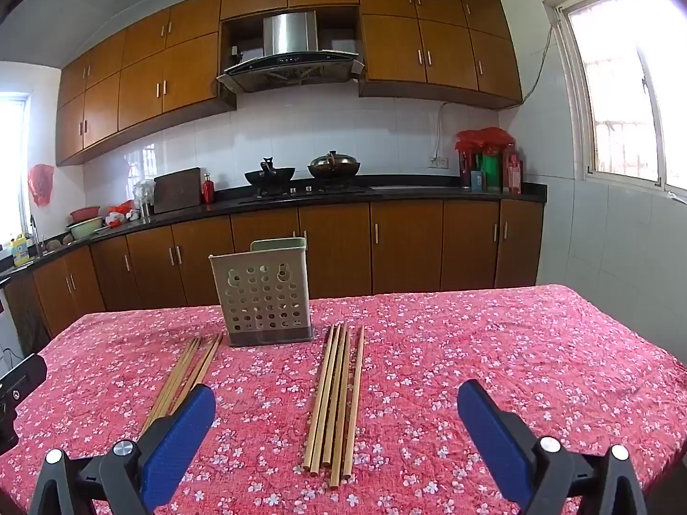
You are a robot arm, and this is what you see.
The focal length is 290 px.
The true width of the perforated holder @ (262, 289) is 12.6 centimetres.
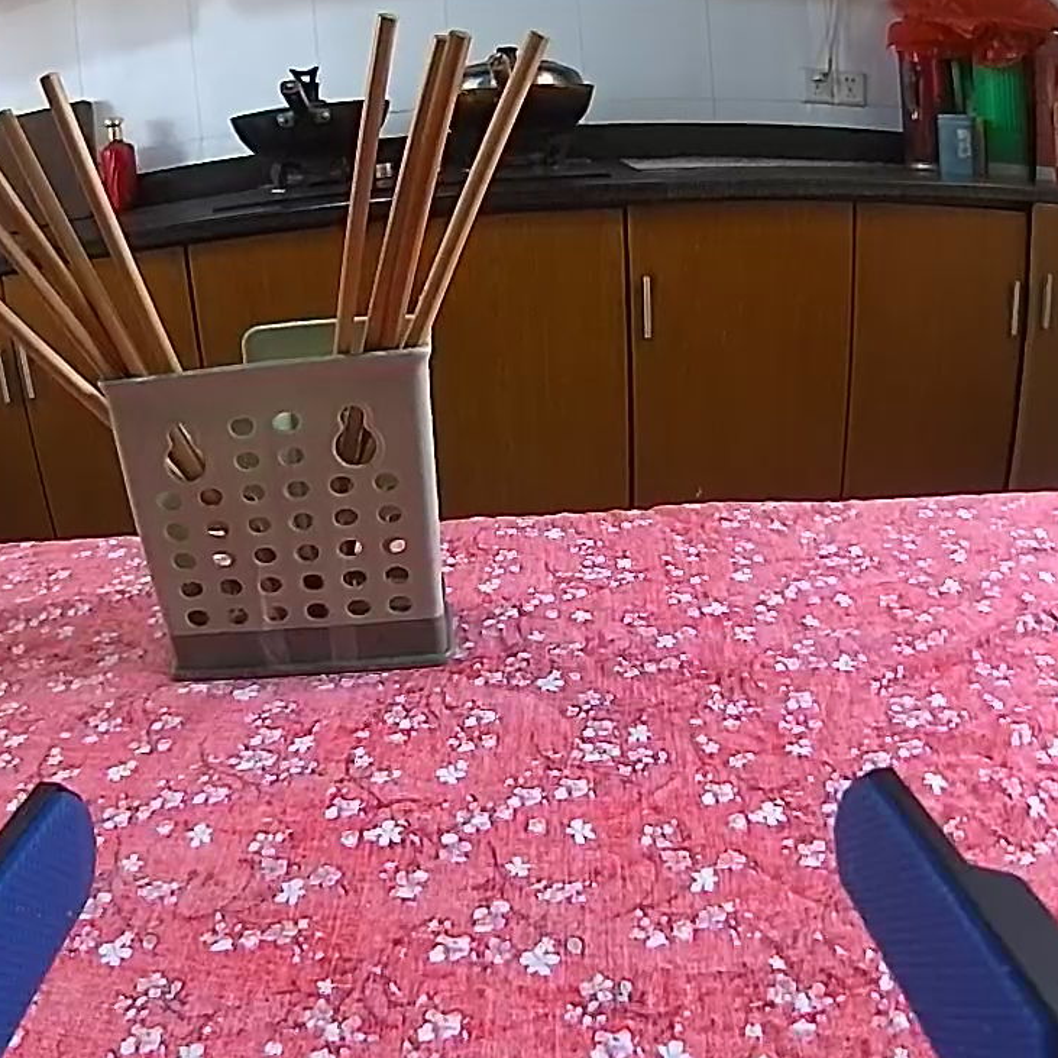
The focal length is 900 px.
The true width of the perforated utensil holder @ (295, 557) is 12.5 centimetres.
